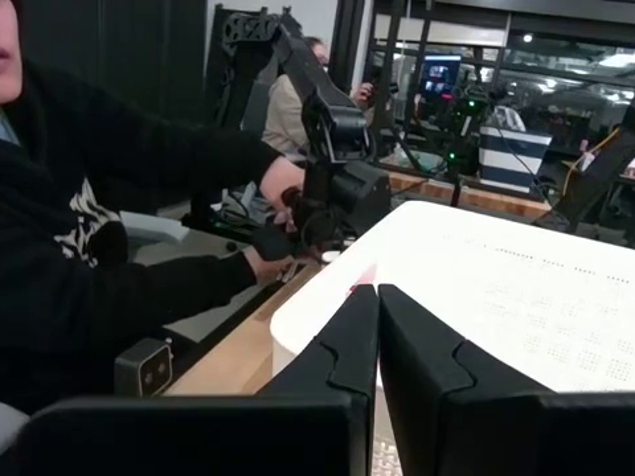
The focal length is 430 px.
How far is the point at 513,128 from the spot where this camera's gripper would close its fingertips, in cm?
173.2

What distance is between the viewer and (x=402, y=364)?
79 mm

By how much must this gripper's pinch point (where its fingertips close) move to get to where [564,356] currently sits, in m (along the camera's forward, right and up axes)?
(0.279, 0.214, -0.093)

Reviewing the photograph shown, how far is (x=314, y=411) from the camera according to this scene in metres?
0.035

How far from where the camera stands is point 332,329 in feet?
0.258

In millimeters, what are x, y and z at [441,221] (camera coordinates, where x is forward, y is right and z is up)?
(417, 122, 16)

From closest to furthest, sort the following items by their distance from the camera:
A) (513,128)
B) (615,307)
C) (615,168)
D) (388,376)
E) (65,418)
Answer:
(65,418), (388,376), (615,307), (615,168), (513,128)

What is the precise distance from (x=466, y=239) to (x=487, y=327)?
0.292 feet

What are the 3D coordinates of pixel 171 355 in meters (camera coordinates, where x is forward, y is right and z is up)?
(0.435, -0.144, -0.116)

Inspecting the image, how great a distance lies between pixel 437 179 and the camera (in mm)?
1575

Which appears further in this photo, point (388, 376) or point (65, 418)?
point (388, 376)

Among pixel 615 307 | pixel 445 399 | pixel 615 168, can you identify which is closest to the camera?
pixel 445 399

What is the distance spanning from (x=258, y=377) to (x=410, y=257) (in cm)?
21.1

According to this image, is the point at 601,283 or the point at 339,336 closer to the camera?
the point at 339,336

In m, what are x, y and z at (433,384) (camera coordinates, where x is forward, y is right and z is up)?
(0.063, 0.017, -0.022)

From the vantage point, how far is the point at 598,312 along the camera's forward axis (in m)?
0.374

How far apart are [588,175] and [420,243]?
1.184 feet

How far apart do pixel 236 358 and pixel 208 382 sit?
0.163 ft

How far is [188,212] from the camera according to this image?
2.938 ft

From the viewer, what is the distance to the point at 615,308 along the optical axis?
368mm

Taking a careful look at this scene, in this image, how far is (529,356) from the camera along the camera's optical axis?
0.399m

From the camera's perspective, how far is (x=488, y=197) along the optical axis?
4.834ft

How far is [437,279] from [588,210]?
347 mm

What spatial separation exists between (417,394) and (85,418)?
0.053m

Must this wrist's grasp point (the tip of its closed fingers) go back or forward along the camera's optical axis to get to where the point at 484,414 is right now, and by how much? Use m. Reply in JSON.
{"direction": "back", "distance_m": 0.060}

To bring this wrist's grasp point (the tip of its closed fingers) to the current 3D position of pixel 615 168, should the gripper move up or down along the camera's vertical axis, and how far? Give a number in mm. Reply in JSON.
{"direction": "up", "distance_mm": 117}
